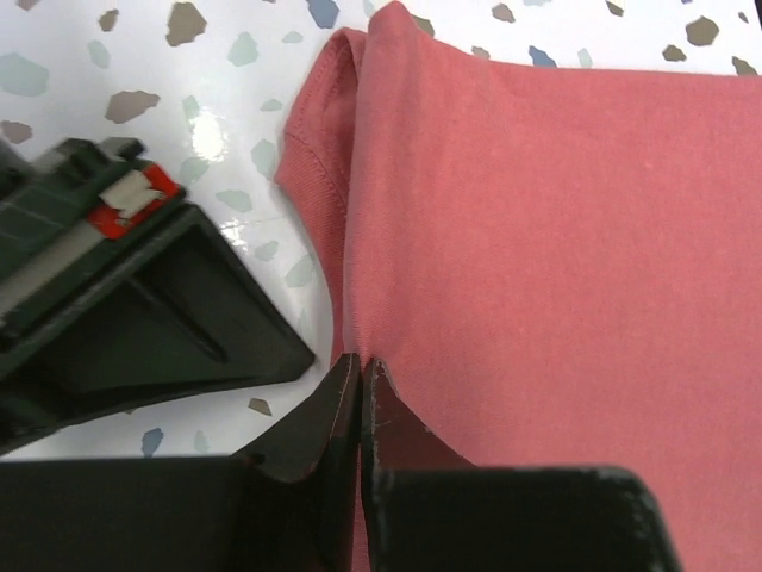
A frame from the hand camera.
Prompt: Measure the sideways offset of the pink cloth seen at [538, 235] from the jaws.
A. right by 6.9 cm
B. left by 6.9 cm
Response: A.

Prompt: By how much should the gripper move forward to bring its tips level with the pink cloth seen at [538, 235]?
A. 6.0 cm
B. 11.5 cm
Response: A.

